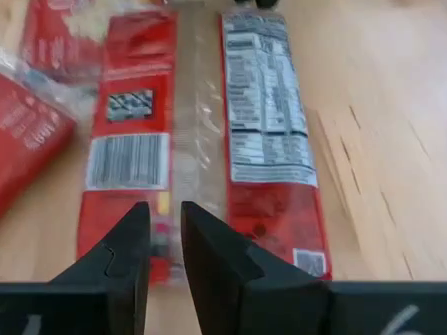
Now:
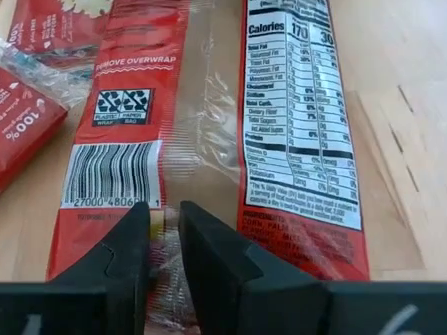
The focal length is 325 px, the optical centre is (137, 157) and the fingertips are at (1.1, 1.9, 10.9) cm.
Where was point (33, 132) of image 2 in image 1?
[49, 142]
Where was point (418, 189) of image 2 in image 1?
[360, 192]
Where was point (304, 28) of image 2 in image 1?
[269, 44]
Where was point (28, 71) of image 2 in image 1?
[41, 87]
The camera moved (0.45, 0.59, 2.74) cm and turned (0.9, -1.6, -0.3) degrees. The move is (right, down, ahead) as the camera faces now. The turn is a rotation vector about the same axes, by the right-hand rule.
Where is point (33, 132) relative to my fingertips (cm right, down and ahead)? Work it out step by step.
Same point in image 1: (49, 142)
Lens distortion: small
With the camera's turn undone = (49, 142) rotated by (-0.9, 1.6, 0.3) degrees = (59, 147)
Parallax in x = 59 - 33 = 26 px
Pixels from centre = 59 - 137 = -78 px
Depth = (focal length * move right - pixels from centre * move ahead) / parallax = (325 * 0.45 - (-78) * 2.74) / 26 = (146.25 - (-213.72)) / 26 = 359.97 / 26 = 13.8 cm
Right of the camera = (x - centre x) * depth / focal length = (33 - 137) * 13.8 / 325 = -4.4 cm
Down from the camera = (y - centre y) * depth / focal length = (132 - 157) * 13.8 / 325 = -1.1 cm
From the fingertips = (right, down, depth) - fingertips = (-4.4, -1.1, 13.8) - (1.1, 1.9, 10.9) = (-5.5, -3.0, 2.9) cm
Between the fingers? no
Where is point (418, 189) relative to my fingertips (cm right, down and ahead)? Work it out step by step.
Same point in image 1: (360, 192)
Lens distortion: small
With the camera's turn undone = (360, 192) rotated by (-0.9, 1.6, 0.3) degrees = (374, 199)
Parallax in x = 374 - 418 = -44 px
Pixels from centre = 374 - 137 = 237 px
Depth = (focal length * move right - pixels from centre * move ahead) / parallax = (325 * 0.45 - 237 * 2.74) / (-44) = (146.25 - 649.38) / (-44) = -503.13 / (-44) = 11.4 cm
Right of the camera = (x - centre x) * depth / focal length = (418 - 137) * 11.4 / 325 = 9.9 cm
Down from the camera = (y - centre y) * depth / focal length = (189 - 157) * 11.4 / 325 = 1.1 cm
From the fingertips = (right, down, depth) - fingertips = (9.9, 1.1, 11.4) - (1.1, 1.9, 10.9) = (8.8, -0.8, 0.5) cm
Between the fingers? no
